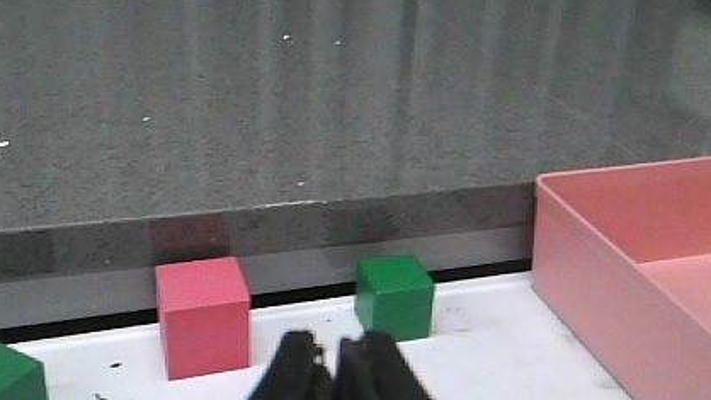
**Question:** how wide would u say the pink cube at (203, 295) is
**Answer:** 60mm

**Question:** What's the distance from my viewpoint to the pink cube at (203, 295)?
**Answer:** 584mm

